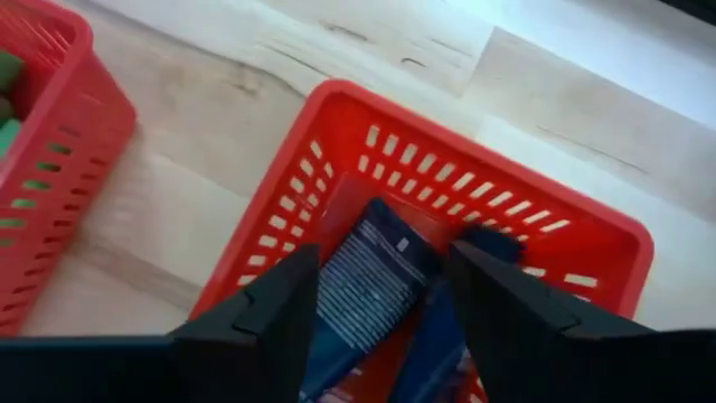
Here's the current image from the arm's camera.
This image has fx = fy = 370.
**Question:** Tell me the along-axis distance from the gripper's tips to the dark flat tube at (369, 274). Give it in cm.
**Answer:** Around 3 centimeters forward.

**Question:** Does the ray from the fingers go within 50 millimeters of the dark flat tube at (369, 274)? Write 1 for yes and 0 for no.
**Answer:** 1

